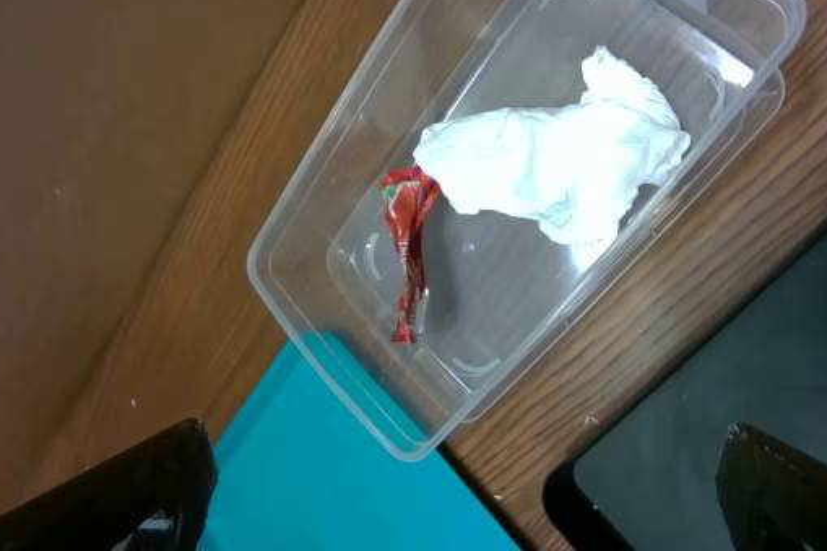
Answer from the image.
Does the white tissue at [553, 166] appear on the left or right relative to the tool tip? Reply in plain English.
For alignment with the white tissue at [553, 166], the direction of travel is right.
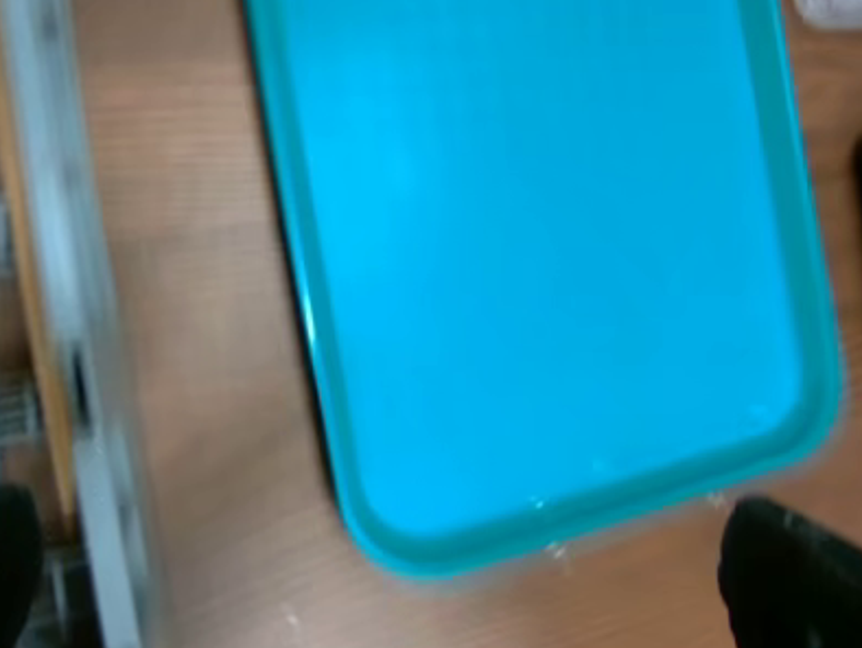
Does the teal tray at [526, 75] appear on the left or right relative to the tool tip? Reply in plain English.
For alignment with the teal tray at [526, 75], the direction of travel is right.
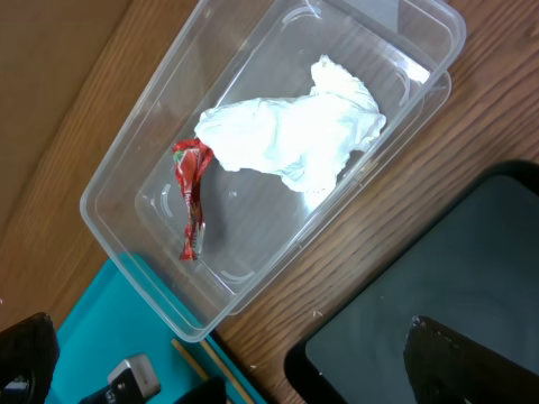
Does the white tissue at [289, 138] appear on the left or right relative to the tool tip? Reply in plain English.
For alignment with the white tissue at [289, 138], the direction of travel is right.
